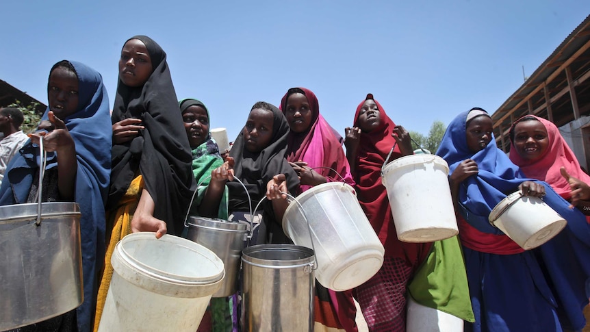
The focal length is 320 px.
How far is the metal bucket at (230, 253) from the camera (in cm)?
155.9
